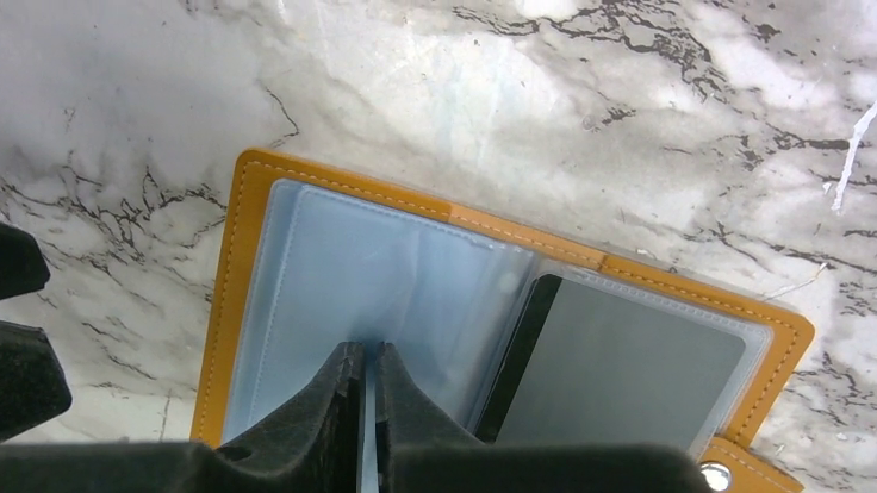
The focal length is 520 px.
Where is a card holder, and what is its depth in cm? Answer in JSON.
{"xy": [361, 261], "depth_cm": 14.7}
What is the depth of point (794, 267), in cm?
13.4
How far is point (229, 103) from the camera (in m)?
0.141
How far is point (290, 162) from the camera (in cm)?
14.3
